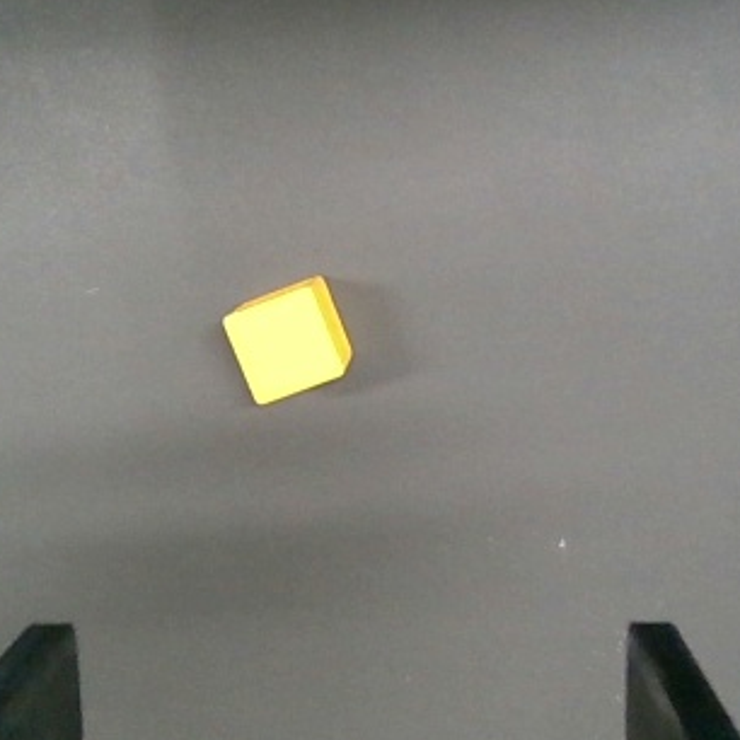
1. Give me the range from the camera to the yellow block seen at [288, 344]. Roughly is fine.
Approx. 0.49 meters
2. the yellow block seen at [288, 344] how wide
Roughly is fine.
Approx. 0.06 meters
